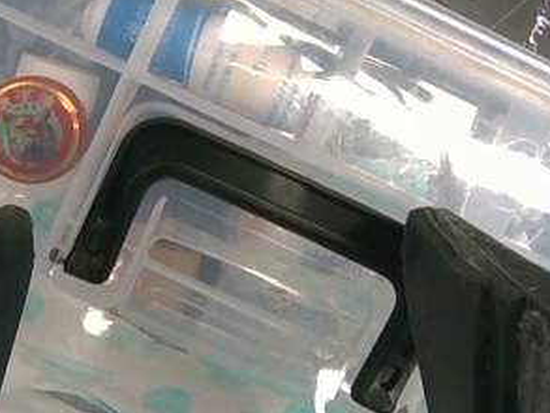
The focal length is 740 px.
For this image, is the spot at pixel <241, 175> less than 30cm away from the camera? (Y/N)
Y
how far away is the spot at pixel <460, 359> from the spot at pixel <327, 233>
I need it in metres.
0.050m
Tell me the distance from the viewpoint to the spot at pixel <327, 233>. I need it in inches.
6.3in
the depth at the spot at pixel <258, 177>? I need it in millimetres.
157mm
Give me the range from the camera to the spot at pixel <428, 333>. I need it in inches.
5.3in
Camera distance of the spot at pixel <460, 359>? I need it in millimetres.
116mm
